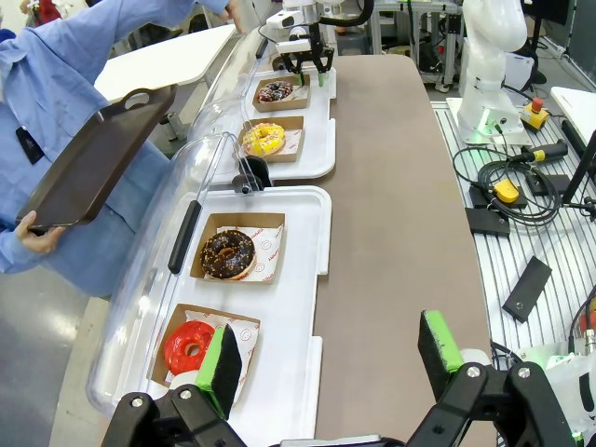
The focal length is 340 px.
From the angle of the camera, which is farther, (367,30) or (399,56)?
(367,30)

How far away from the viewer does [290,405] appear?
0.407 m

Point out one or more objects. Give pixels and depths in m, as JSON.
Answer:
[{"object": "red donut", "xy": [188, 345], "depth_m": 0.450}]

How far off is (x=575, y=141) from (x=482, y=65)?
77.0cm

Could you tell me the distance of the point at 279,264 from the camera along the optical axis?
545 mm

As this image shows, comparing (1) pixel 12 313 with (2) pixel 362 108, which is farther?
(1) pixel 12 313

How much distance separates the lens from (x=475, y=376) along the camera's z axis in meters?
0.082

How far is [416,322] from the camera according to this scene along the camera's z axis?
17.98 inches

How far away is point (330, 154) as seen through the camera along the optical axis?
0.657 m

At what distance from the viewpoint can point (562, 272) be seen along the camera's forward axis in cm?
58.6

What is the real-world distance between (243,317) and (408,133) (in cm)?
52.2

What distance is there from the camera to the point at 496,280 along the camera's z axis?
0.615m

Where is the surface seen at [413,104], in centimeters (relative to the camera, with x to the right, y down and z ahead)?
(28.6, -30.4, 76.0)

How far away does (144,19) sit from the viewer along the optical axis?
54.8cm

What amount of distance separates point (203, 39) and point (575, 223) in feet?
5.272

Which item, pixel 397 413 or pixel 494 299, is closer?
pixel 397 413

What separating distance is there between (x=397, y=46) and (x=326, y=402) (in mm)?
2735

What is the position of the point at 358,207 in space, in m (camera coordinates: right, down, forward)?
(0.109, -0.038, 0.598)
